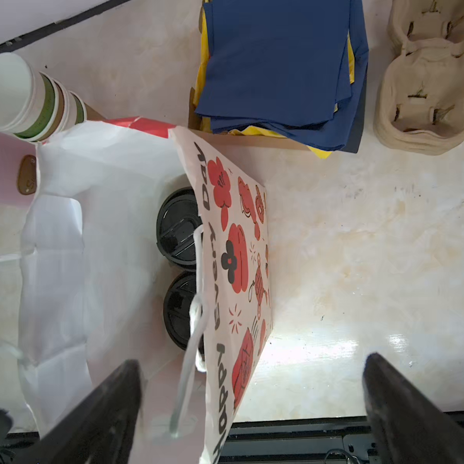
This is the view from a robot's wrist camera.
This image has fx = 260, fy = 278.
Query: Figure out whether the paper bag located at (97, 274) lies left or right of the hand.
a. right
b. left
Result: b.
Query: how far do I still have to push forward to be even with the paper bag located at (97, 274)
a. 0.131 m
b. 0.281 m
c. 0.192 m
Result: a.
